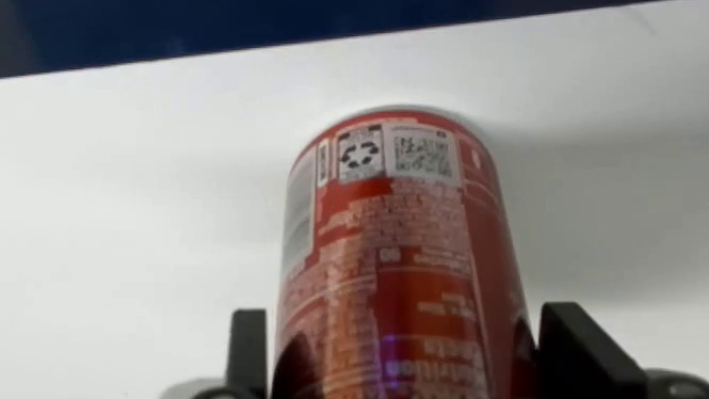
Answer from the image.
How far does the red can at x=401, y=232 lie from the point of view of this shot?
(A) 46.7cm
(B) 27.6cm
(C) 16.3cm
-> (C) 16.3cm
Along the optical axis, what's the offset from pixel x=290, y=136 to pixel x=194, y=358?
(A) 9.7cm
(B) 6.1cm
(C) 2.4cm
(D) 3.8cm
-> (A) 9.7cm
Which is farther out, pixel x=43, y=34 or pixel x=662, y=209?
(A) pixel x=43, y=34
(B) pixel x=662, y=209
-> (B) pixel x=662, y=209
What's the length of the vector from pixel x=370, y=61 to the red can at x=401, y=232?
(A) 7.3cm
(B) 15.7cm
(C) 4.9cm
(D) 10.7cm
-> (C) 4.9cm
What's the z-distance of pixel x=489, y=59 from the camera?
(A) 30.1cm
(B) 19.3cm
-> (B) 19.3cm
Tell me the distance from the viewpoint to pixel x=563, y=168.
(A) 22.3cm
(B) 12.8cm
(C) 7.3cm
(D) 39.0cm
-> (A) 22.3cm
In this picture, how far from the camera is pixel x=370, y=61?
(A) 13.0cm
(B) 19.2cm
(C) 8.8cm
(D) 28.3cm
-> (B) 19.2cm
